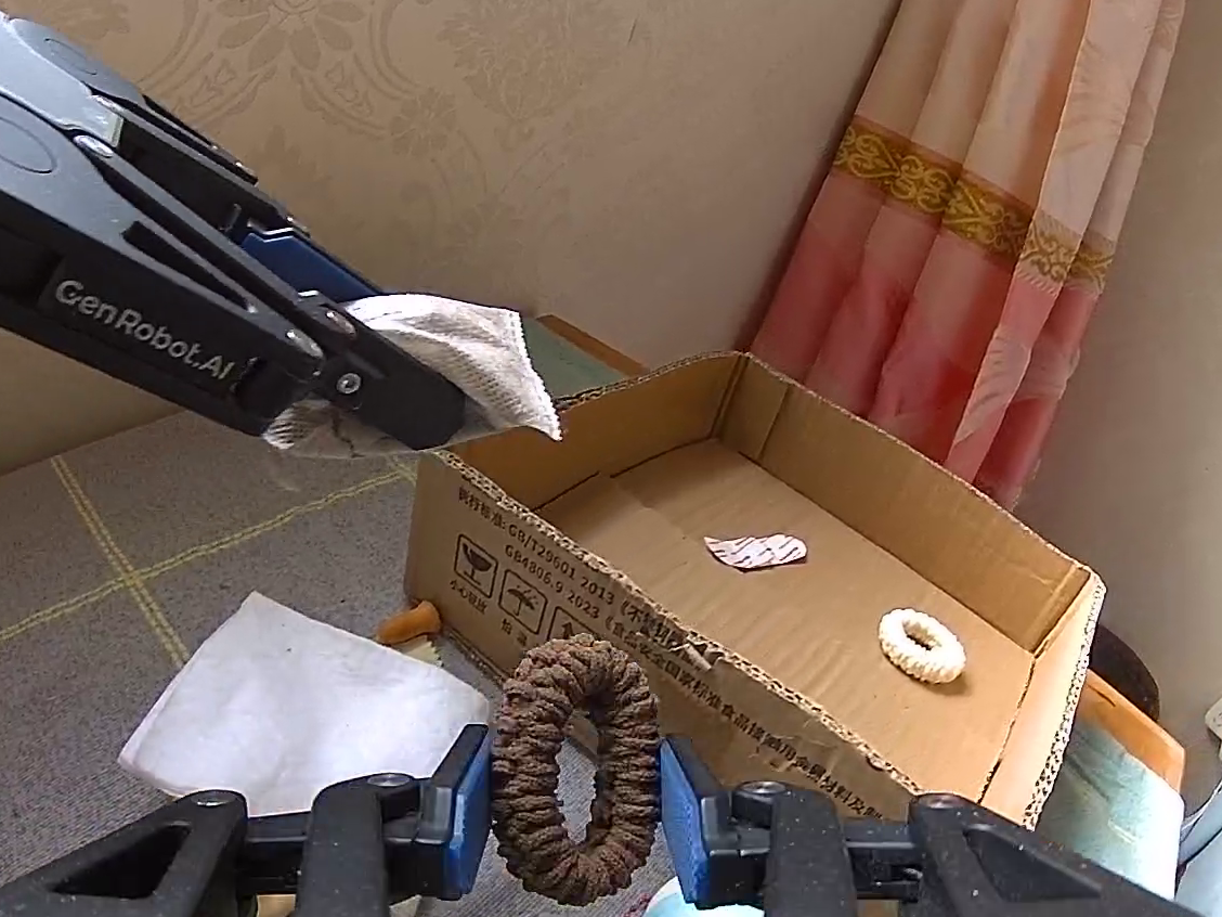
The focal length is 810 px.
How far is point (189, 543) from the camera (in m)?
0.330
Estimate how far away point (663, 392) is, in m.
0.416
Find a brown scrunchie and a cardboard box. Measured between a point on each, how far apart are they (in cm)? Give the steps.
Brown scrunchie: at (566, 676), depth ≈ 13.7 cm
Cardboard box: at (536, 539), depth ≈ 27.2 cm
Gap in the image plane ≈ 3.0 cm
Depth gap = 27.2 − 13.7 = 13.5 cm
Straight-line distance = √(gap in the image plane² + depth gap²) = √(3.0² + 13.5²) = 13.8 cm
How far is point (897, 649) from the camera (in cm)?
35.8
